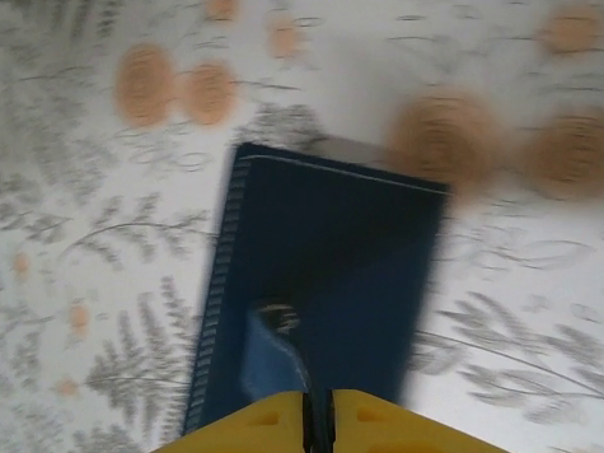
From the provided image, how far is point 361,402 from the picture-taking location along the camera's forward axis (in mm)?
84

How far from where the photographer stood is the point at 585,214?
0.150 metres

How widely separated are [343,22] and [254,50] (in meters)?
0.041

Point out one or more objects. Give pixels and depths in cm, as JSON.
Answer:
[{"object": "desk", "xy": [562, 340], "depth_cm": 15.5}, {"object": "card holder", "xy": [328, 239], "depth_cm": 14.4}]

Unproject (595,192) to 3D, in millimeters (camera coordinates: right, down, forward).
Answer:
(89, -10, 148)

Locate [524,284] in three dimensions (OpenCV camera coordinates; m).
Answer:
(0.072, 0.019, 0.159)

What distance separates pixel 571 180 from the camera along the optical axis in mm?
151

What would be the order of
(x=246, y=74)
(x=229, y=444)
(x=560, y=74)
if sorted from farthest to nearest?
(x=246, y=74), (x=560, y=74), (x=229, y=444)

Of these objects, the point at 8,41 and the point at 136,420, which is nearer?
the point at 136,420

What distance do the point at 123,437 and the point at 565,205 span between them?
237 mm

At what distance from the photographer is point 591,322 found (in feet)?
0.494

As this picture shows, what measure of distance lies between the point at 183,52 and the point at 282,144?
6.9 centimetres

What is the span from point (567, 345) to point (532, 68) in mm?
88

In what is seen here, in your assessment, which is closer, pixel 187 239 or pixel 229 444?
pixel 229 444

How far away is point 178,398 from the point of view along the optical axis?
0.239 m

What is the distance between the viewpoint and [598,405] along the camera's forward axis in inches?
5.93

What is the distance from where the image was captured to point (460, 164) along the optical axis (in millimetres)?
167

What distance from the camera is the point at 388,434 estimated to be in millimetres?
73
